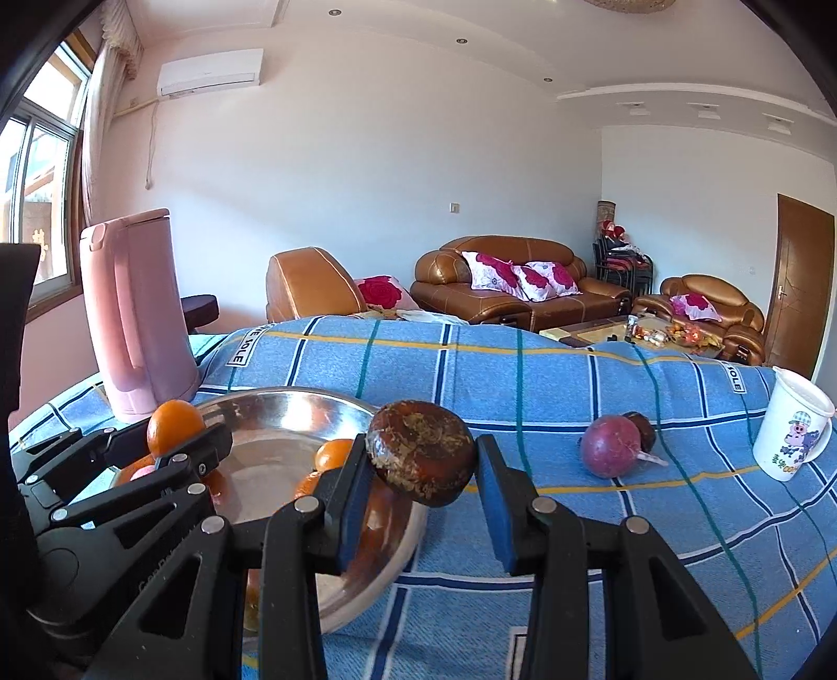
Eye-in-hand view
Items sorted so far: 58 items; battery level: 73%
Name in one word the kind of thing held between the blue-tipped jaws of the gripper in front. Produce
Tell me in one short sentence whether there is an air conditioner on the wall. Yes, a white air conditioner is mounted high on the wall.
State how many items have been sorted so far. 58 items
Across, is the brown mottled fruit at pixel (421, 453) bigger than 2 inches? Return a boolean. false
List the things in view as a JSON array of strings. ["black grippers", "metal bowl", "orange fruits", "brown mottled round object", "purple round object", "white mug", "pink jug", "blue plaid cloth", "brown sofa", "brown armchairs", "cushions", "coffee table", "air conditioner", "window", "curtain", "door"]
